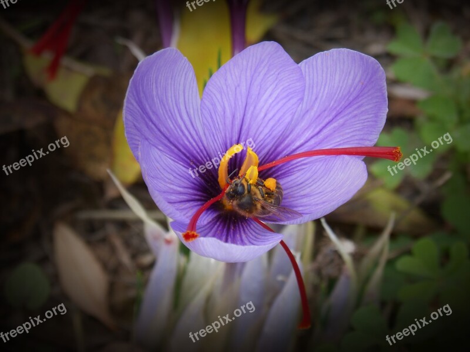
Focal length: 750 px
How wide does the purple crocus flower at (274, 134) measure, in m?
0.05 meters or so.

How distant is the purple petal at (252, 99) from the purple crocus flower at (274, 134), in m?
0.01 meters

Measure the width of the purple petal at (252, 99) from the image. Give it in m.
I'd put it at 0.02 meters.

Let me know whether the veined petal at (165, 109) exceeds 0.04 meters in width. Write 1 for yes and 0 for no.
0

Measure the straight-line distance from the veined petal at (165, 109) to the saffron thread at (299, 280). Give it in m.
About 0.04 meters, straight-line.

